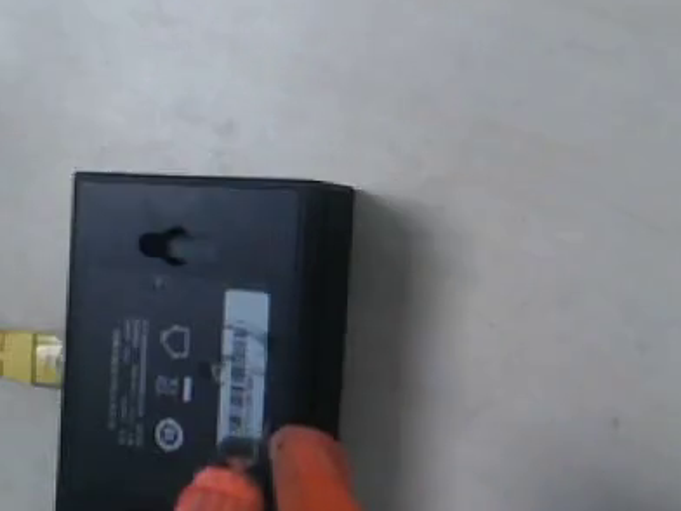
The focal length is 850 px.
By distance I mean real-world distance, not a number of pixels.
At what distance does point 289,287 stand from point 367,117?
4.5 centimetres

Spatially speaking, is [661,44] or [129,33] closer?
[661,44]

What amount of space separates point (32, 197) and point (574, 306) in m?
0.13

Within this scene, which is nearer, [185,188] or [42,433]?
[185,188]

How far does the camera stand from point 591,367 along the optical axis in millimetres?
157

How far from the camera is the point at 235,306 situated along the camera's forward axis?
5.73 inches

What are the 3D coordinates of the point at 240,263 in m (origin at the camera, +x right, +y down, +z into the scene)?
(-0.017, 0.001, 0.145)

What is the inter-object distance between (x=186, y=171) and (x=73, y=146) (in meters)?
0.03

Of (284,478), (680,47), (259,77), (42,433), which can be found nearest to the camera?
(284,478)

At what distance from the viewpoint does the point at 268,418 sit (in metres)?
0.14

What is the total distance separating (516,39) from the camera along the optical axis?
0.522 feet

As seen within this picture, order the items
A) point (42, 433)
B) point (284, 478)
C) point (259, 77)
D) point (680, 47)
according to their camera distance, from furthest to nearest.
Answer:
point (42, 433)
point (259, 77)
point (680, 47)
point (284, 478)

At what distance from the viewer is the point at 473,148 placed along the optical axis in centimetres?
16.2

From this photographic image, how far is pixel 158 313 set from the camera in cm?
15.2

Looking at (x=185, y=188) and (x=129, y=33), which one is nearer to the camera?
(x=185, y=188)

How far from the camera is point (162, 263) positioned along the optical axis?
5.96 inches

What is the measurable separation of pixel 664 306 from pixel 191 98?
10.3 centimetres

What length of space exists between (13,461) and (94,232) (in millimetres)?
82

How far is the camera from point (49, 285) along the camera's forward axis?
0.660 ft

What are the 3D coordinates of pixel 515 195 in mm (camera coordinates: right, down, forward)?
(32, -11, 160)

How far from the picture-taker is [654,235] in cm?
15.1

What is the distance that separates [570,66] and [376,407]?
0.07 meters

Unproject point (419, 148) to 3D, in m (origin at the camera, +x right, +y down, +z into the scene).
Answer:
(0.015, -0.020, 0.166)
